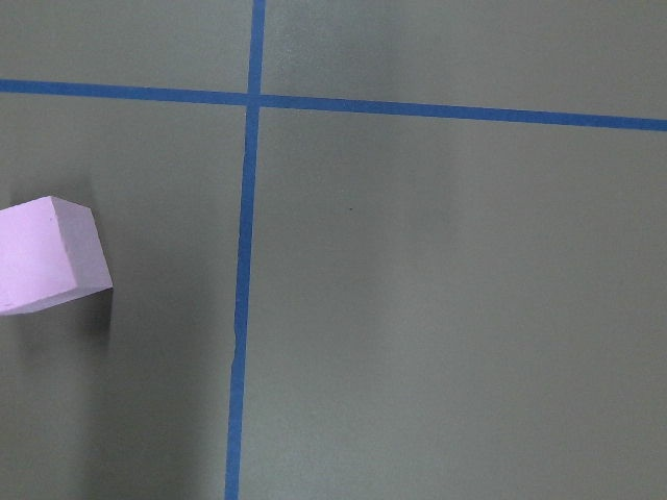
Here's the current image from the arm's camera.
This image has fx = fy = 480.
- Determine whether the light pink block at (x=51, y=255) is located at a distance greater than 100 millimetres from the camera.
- Yes.
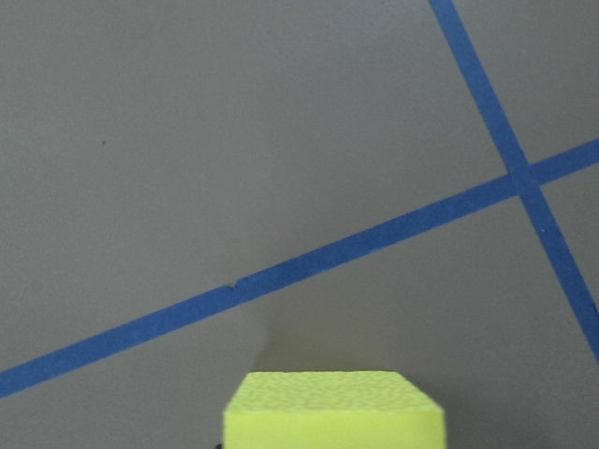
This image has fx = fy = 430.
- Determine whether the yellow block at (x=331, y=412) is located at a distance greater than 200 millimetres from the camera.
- No.
